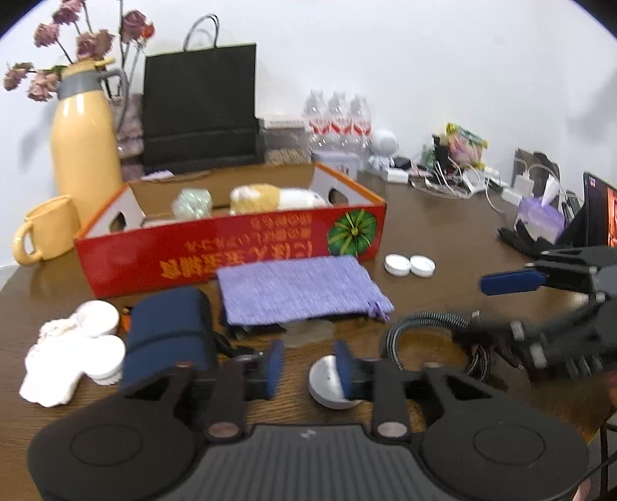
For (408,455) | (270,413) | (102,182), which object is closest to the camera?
(408,455)

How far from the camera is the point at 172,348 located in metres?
0.161

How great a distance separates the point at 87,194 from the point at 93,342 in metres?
0.343

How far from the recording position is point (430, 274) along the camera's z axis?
0.310m

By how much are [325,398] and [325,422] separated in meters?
0.015

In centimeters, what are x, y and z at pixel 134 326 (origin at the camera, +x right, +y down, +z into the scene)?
(-13.1, 3.7, 18.4)

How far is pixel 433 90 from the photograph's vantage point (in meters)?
0.708

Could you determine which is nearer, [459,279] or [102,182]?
[459,279]

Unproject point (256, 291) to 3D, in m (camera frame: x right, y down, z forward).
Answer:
(-0.043, 0.010, 0.229)

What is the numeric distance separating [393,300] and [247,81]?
53.1cm

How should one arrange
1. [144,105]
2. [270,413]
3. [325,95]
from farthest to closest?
[325,95]
[144,105]
[270,413]

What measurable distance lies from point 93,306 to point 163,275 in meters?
0.079

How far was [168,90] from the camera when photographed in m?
0.458

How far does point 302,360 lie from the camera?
0.205m

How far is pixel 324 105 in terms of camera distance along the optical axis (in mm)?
651

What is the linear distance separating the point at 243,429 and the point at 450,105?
1.046m

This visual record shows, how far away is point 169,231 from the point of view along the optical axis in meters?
0.234

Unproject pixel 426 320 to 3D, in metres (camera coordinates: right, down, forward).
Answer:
(0.098, 0.035, 0.225)

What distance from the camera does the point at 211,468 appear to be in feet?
0.151

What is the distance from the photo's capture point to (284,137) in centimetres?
57.6

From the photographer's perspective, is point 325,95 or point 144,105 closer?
point 144,105

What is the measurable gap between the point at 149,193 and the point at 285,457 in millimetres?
469

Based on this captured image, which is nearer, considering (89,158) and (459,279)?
(459,279)
